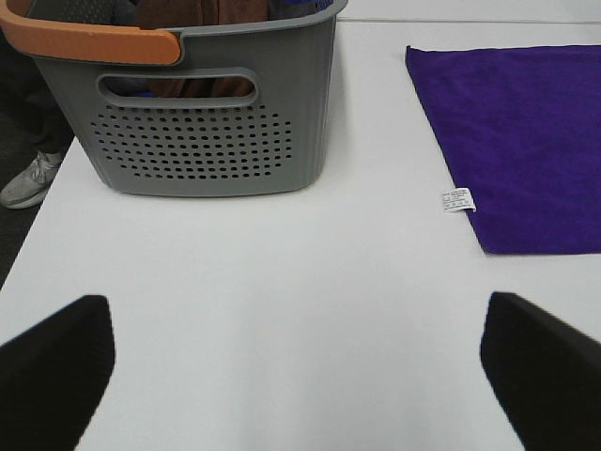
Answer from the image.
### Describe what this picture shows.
A grey plastic basket with an orange handle and a purple cloth with a white tag sit on a white surface, with dark gripper fingers at the lower corners and part of a shoe visible at the left.

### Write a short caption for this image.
Grey basket and purple cloth on a white table

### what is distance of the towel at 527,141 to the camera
0.516 m.

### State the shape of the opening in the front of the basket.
It is a long, wide slot with rounded ends.

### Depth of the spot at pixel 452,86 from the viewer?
0.578 m.

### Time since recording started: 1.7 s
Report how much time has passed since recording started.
1.7 seconds have passed since recording started.

